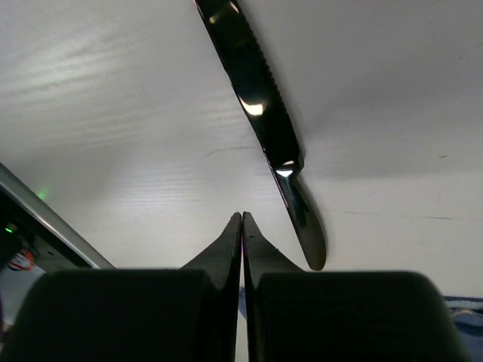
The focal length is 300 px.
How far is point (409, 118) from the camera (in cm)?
12.7
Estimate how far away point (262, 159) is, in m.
0.16
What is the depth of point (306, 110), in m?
0.14
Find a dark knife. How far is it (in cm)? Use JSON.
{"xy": [229, 29], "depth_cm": 11.6}
